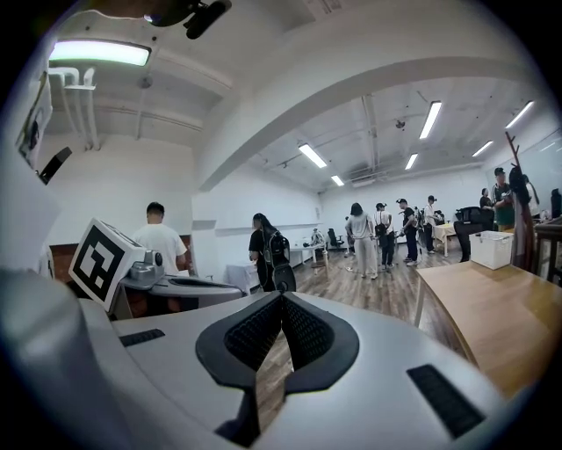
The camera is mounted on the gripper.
Input: Which is the far one, the surface at (374,263) or the surface at (364,170)?
Output: The surface at (364,170).
Input: Is the surface at (359,119) less than 100 centimetres out from the lens? Reply YES or NO.
Output: NO.
Input: Compute the depth of the surface at (391,304) in camera coordinates. A rough figure will do. Say it as you would aloud.
Output: One hundred thirty-nine centimetres.
Input: I'm trying to figure out how much farther back the surface at (321,293) is than the surface at (299,121). Any idea? A rough figure will do. Say it as you would aloud.
Output: One hundred thirty-eight centimetres.
Input: what depth is the surface at (202,247) at
A rough figure will do. Say it as you would aloud.
Output: Two hundred centimetres.
Input: Work out how far the surface at (202,247) is from the surface at (299,121). A rough figure will do. Say it as you would aloud.
Output: Two hundred twenty centimetres.
